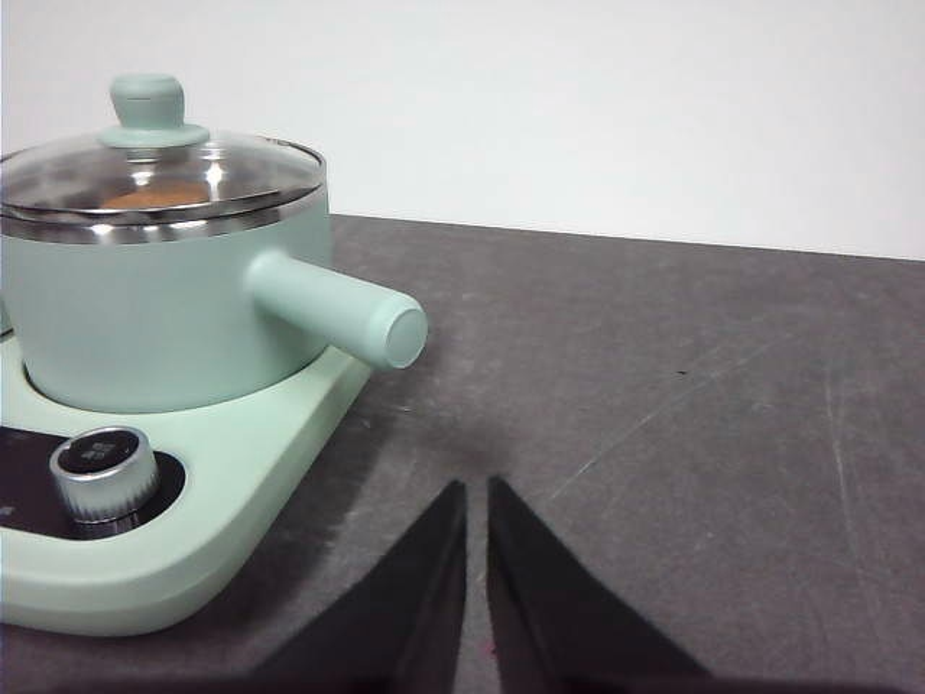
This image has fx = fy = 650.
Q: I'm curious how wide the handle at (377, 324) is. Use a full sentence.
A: The breadth of the handle at (377, 324) is about 2.7 cm.
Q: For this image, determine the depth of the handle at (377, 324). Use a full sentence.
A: The handle at (377, 324) sits 24.5 cm from the camera.
